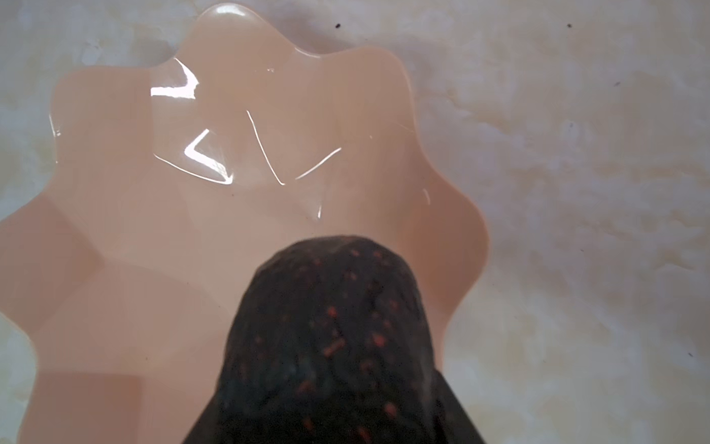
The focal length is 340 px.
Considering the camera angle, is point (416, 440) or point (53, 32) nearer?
point (416, 440)

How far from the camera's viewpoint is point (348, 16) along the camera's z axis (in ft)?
0.82

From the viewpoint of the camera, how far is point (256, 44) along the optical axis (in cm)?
18.8

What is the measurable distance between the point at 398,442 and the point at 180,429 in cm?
16.9

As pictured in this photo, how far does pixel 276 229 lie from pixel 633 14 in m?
0.30

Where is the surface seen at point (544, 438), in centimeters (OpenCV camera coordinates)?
(11.5, 12.3, 22.9)

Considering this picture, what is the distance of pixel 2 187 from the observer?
0.741ft

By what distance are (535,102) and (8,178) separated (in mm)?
385

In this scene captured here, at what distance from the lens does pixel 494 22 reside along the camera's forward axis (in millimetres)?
256

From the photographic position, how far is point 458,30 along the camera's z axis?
254mm

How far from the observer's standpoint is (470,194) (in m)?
0.24

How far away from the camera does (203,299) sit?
0.22 meters

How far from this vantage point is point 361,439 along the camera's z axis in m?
0.06

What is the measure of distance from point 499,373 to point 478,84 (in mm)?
184

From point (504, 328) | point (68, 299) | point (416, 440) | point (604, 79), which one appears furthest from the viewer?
point (604, 79)

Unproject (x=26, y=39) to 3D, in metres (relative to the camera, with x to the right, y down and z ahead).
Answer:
(-0.257, -0.133, 0.237)

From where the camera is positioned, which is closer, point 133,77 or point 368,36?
point 133,77

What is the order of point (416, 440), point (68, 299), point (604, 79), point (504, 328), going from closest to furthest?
point (416, 440)
point (68, 299)
point (504, 328)
point (604, 79)

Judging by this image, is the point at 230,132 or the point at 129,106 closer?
the point at 129,106

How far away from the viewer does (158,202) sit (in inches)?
8.37

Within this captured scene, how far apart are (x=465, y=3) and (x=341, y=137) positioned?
0.15 meters

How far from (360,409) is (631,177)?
27.0cm

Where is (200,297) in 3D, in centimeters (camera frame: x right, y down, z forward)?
(-10.1, 4.6, 21.9)
